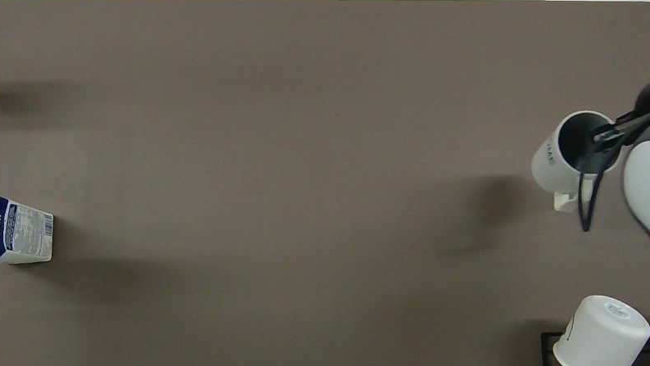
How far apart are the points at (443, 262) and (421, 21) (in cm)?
38.4
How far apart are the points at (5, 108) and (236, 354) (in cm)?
53.1
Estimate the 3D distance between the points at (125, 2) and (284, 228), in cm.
44.4
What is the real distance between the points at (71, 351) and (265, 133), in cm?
43.9
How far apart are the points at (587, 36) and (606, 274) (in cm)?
37.7
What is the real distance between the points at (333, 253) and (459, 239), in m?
0.193
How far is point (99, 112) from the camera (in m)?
0.879
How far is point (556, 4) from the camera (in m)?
0.892
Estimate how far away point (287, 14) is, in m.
0.890
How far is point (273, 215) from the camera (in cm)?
86.1
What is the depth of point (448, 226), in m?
0.857
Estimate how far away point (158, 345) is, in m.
0.843
